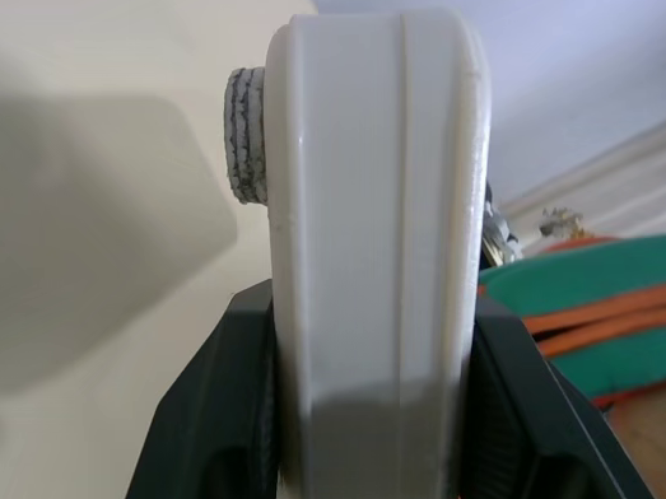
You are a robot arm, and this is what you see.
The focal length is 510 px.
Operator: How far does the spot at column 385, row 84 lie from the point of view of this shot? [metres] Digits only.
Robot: 0.065
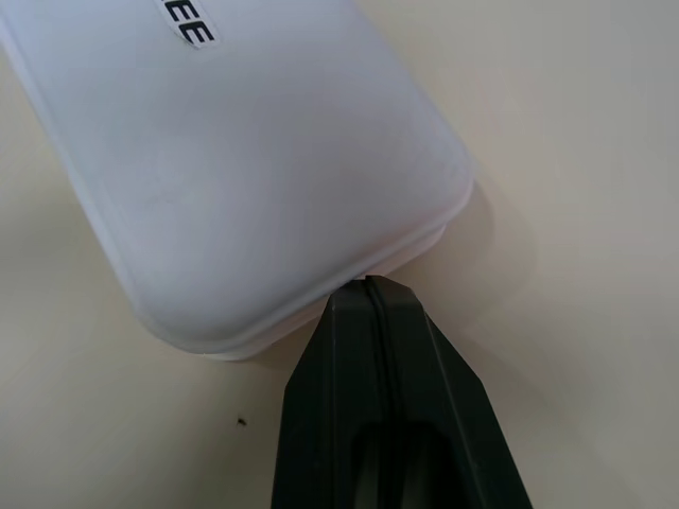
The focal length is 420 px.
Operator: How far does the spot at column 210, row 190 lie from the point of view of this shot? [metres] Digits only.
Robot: 0.086
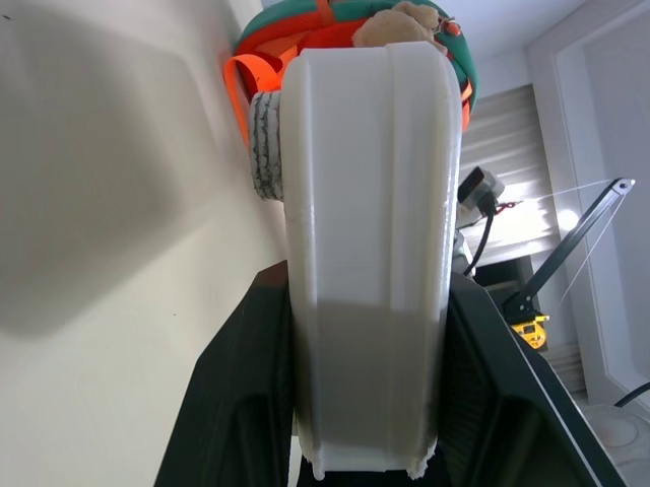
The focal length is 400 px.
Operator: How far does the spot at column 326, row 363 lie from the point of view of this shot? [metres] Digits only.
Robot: 0.069
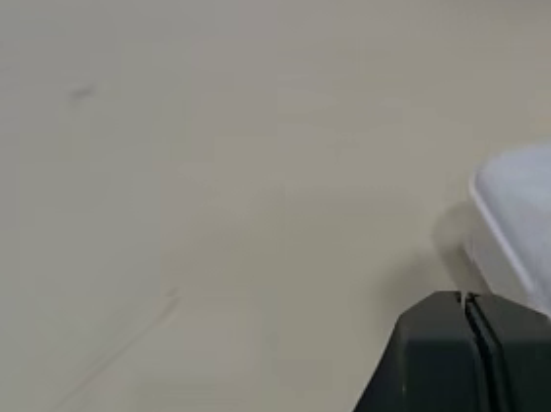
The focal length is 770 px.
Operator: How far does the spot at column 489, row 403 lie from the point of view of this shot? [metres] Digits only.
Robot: 0.065
